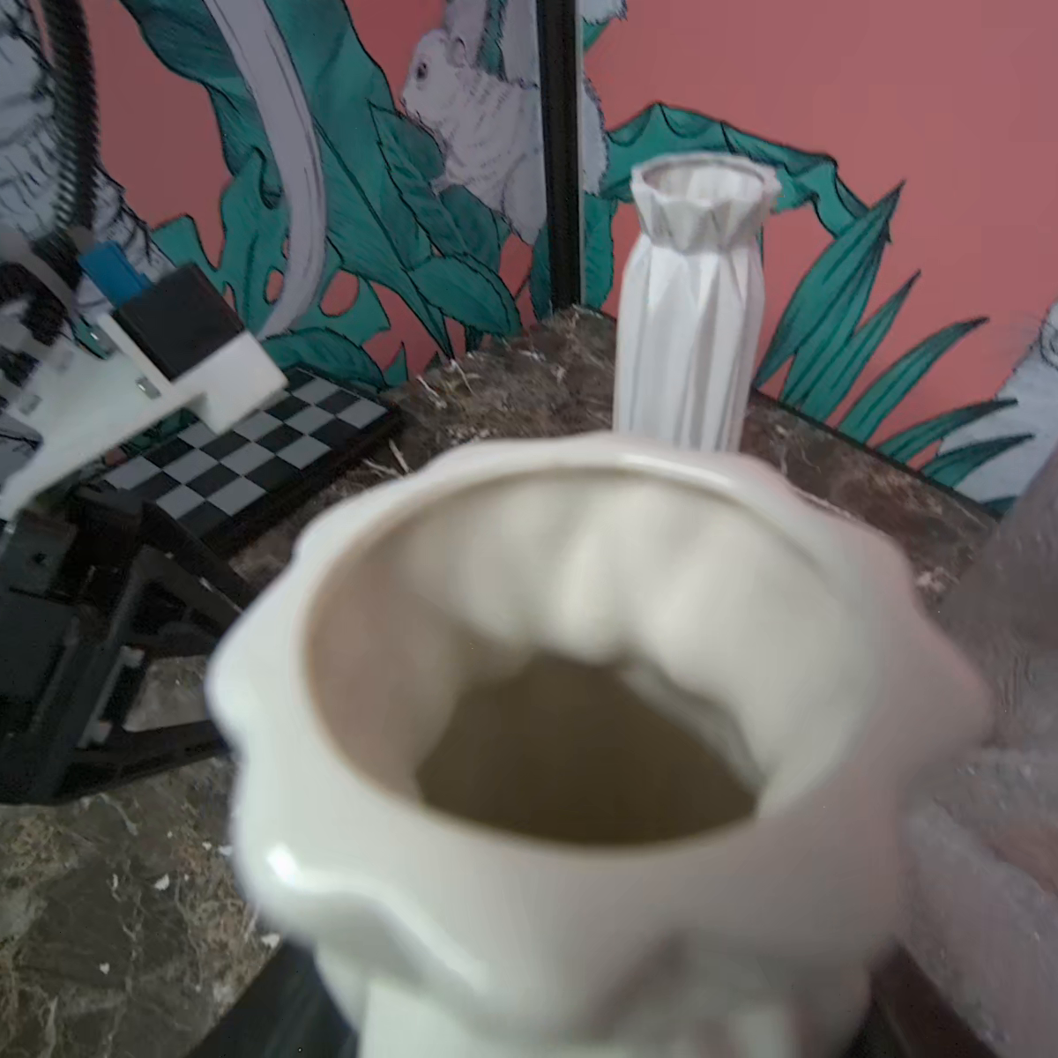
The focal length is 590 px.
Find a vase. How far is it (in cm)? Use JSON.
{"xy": [689, 310], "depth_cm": 28.7}
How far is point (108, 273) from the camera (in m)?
0.167
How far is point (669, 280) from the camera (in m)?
0.284
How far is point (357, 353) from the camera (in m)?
0.625
